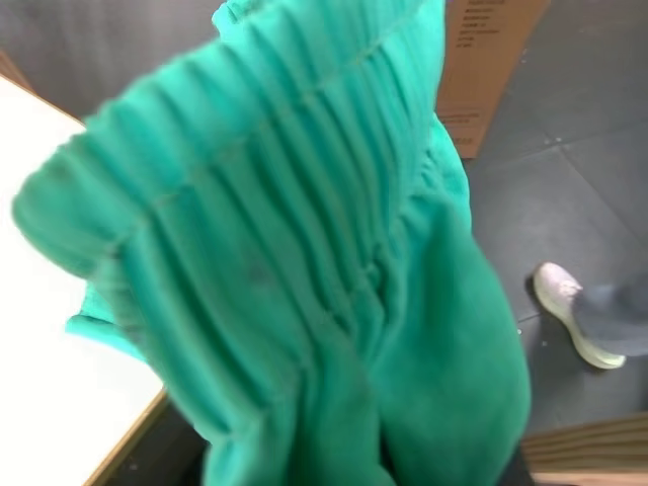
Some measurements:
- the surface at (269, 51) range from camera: 2.7 inches
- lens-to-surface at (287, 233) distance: 2.6 inches
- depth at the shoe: 34.2 inches
